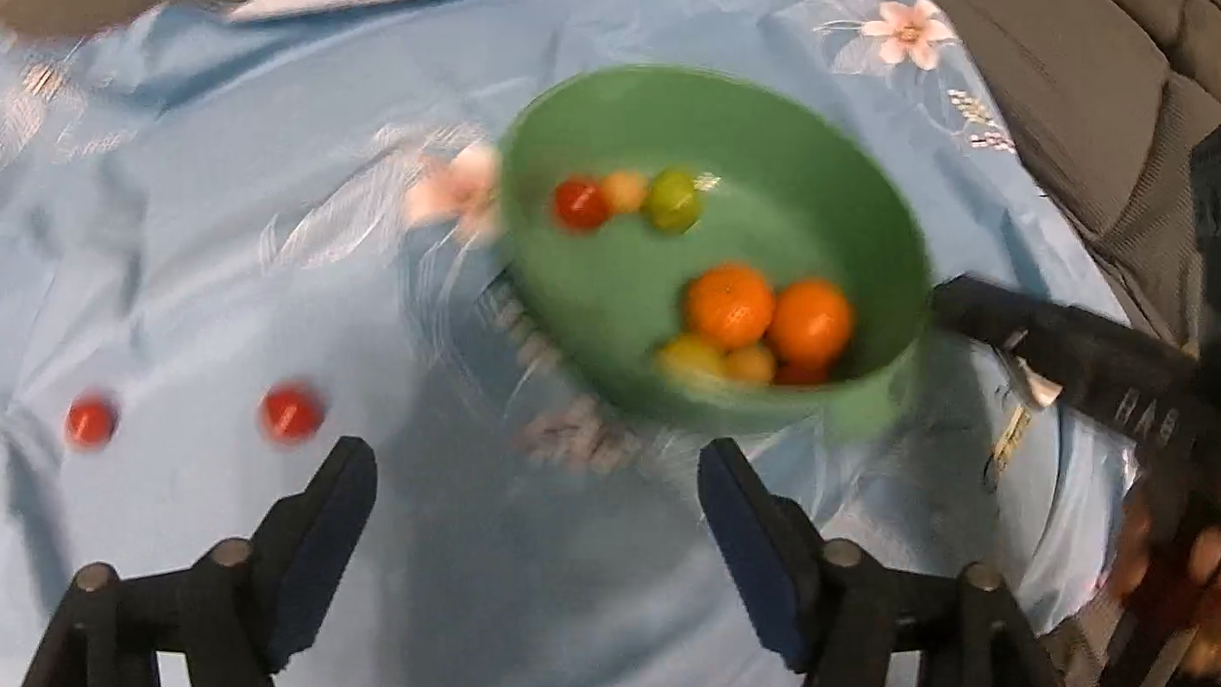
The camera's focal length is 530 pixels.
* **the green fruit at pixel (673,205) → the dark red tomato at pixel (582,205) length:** 0.051 m
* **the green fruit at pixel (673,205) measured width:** 0.031 m
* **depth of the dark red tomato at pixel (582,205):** 0.270 m
